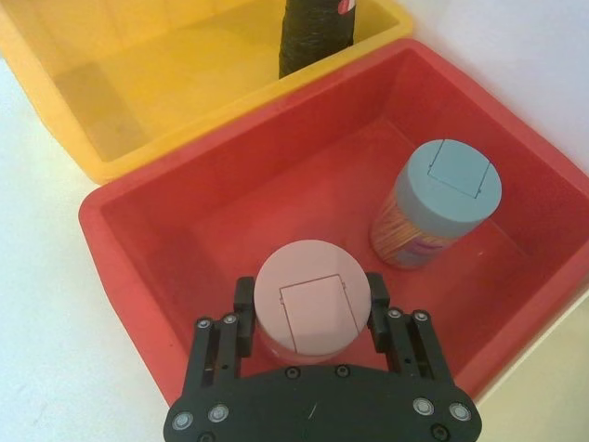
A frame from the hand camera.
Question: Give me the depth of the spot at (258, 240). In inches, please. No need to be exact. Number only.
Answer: 10

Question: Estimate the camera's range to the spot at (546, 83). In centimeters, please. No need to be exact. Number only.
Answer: 22

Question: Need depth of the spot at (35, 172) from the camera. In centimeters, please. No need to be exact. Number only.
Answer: 26

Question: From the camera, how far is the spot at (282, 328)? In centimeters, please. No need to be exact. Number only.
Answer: 15

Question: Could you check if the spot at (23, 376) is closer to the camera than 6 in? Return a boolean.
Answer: False

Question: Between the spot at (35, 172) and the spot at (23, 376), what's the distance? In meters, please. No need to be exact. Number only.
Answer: 0.14

